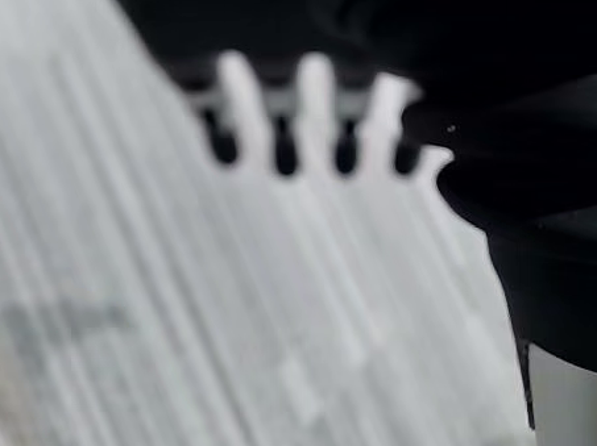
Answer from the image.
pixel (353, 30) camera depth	0.08 m
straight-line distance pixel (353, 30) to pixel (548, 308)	0.07 m
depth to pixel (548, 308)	0.09 m
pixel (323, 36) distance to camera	0.10 m
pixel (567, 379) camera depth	0.09 m
